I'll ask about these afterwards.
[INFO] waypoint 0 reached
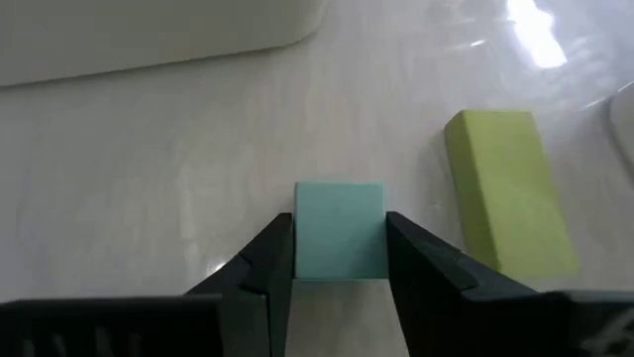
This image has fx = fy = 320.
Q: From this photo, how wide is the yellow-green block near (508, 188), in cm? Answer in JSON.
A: {"result_cm": 3.4}
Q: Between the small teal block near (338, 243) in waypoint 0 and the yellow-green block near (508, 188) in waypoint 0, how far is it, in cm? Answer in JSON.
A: {"result_cm": 6.7}
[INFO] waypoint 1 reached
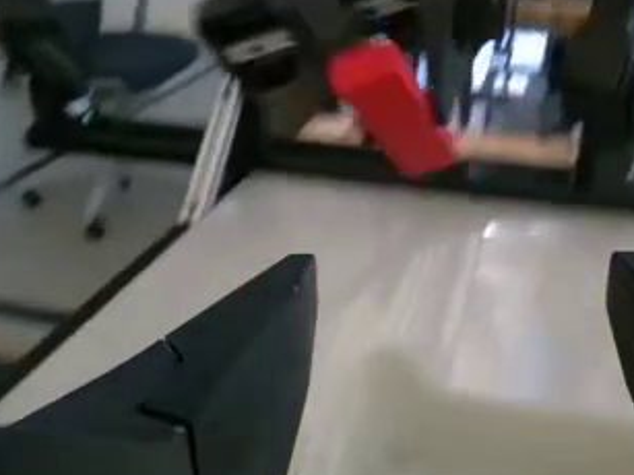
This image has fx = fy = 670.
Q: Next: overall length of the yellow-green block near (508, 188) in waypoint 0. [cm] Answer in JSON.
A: {"result_cm": 6.3}
